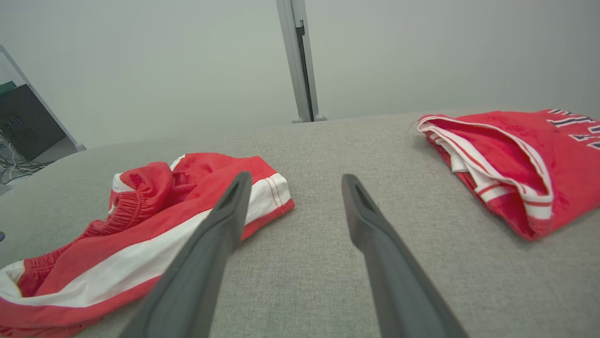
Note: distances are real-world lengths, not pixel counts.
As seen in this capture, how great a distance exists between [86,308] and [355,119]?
413 mm

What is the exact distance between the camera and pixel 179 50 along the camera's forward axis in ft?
2.16

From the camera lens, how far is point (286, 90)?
2.230ft

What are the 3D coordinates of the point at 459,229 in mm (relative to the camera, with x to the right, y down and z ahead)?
(138, 54, 194)

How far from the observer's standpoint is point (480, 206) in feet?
0.69

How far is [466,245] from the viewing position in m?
0.18

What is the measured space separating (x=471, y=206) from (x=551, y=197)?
0.192 feet

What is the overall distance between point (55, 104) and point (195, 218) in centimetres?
112.2

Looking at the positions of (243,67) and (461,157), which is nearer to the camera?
(461,157)

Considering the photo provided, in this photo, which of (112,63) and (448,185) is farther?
(112,63)

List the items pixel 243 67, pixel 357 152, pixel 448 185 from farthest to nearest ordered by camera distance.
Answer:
pixel 243 67 > pixel 357 152 > pixel 448 185

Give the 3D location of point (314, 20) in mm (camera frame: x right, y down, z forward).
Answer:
(39, -362, 567)

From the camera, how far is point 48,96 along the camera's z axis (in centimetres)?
83.4

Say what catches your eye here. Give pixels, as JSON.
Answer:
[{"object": "garment", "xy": [211, 169]}]

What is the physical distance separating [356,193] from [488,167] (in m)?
0.20

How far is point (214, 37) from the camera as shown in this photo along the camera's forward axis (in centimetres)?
62.3

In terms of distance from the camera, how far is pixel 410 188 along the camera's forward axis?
9.43 inches

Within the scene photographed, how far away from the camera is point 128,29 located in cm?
64.7
